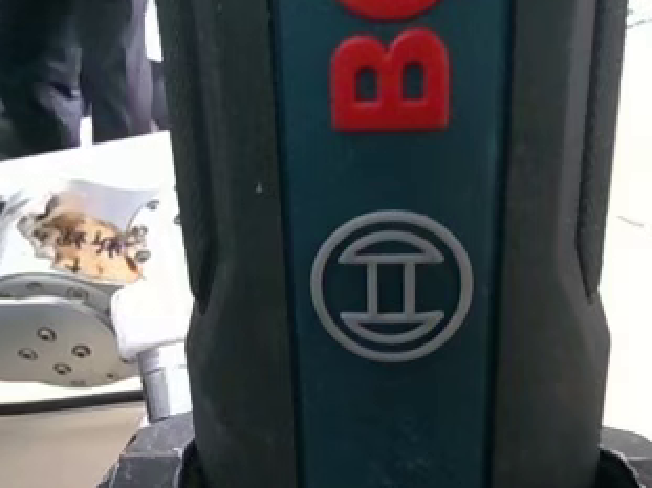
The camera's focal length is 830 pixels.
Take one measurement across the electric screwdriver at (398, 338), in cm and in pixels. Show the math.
True size ~ 3.4 cm
Opposite edges: (189, 338), (606, 338)
Apparent size = 606 - 189 = 417 px
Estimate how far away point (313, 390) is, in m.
0.063
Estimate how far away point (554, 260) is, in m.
0.061
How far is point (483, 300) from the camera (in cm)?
6.1
